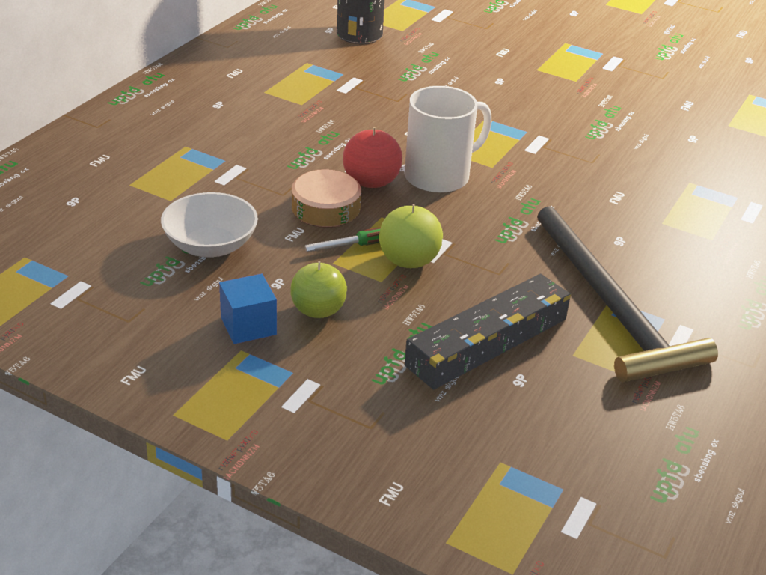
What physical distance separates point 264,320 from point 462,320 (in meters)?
0.209

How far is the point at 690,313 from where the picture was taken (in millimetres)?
1291

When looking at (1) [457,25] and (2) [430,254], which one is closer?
(2) [430,254]

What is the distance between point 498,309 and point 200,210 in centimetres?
39.2

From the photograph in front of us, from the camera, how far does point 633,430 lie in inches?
44.71

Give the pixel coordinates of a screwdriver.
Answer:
(359, 238)

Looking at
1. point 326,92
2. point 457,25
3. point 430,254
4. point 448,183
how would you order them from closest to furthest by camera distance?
point 430,254
point 448,183
point 326,92
point 457,25

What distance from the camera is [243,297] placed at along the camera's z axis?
1.194m

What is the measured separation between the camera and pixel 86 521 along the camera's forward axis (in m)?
1.984

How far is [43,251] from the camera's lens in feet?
4.328

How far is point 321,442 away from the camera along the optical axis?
43.26 inches

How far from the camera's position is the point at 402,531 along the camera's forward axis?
101.7 cm

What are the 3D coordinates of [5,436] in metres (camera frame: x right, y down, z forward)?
(-0.562, 0.222, 1.701)

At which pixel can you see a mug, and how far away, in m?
(442, 138), 1.416 m

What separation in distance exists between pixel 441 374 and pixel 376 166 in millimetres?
358

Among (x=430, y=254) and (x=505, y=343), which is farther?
(x=430, y=254)

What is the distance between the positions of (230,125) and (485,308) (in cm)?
53.5

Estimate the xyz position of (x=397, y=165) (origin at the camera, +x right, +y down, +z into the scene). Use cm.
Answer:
(1.8, -15.3, 143.5)

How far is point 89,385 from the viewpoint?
3.758 ft
